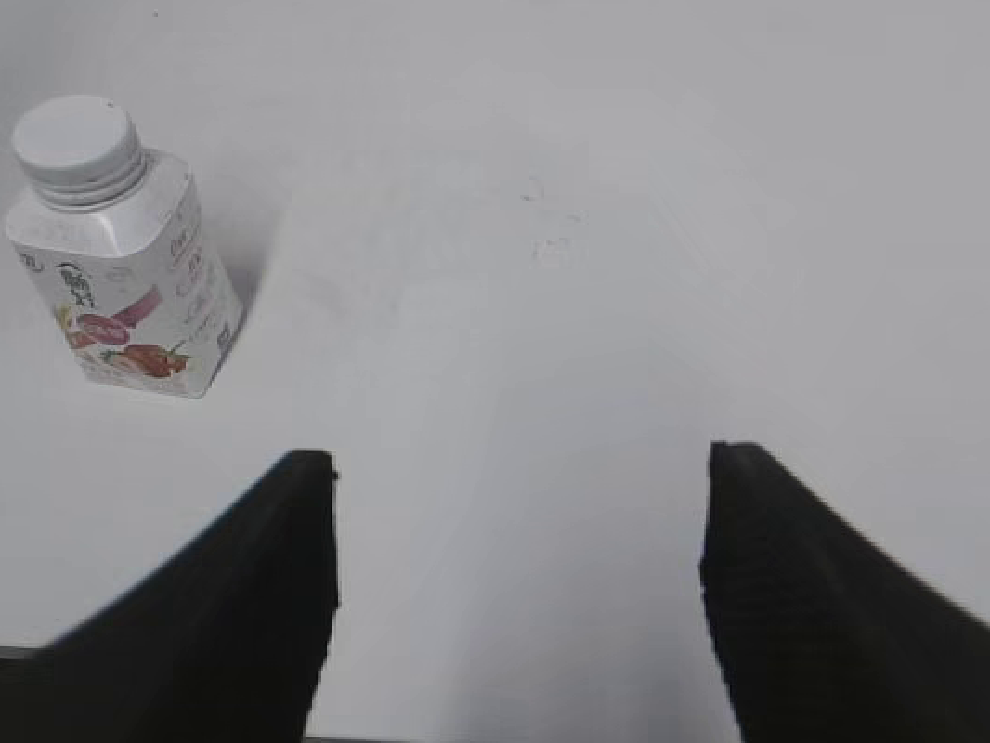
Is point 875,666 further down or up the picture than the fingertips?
Down.

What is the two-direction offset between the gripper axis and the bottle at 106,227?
Left by 136 mm; down by 24 mm.

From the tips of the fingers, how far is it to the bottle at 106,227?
240 mm.

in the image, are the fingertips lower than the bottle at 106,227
Yes.

